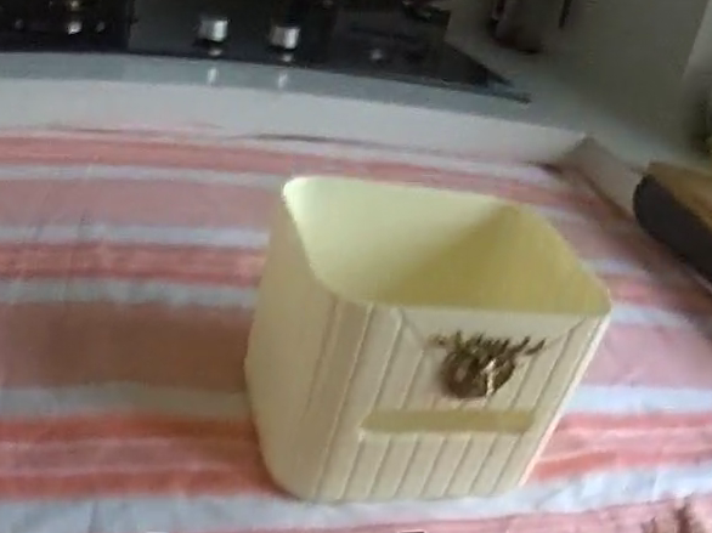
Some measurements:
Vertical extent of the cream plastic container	12.0 cm.
